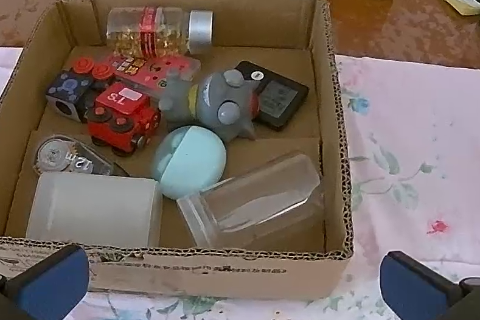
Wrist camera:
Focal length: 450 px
[request] Which side edge of the image is the red toy truck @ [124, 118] close to, right or left?
[reply] Left.
[request] Would a robot be mistaken if it reported that the grey toy appears left of the red toy truck in the camera image?
[reply] Yes.
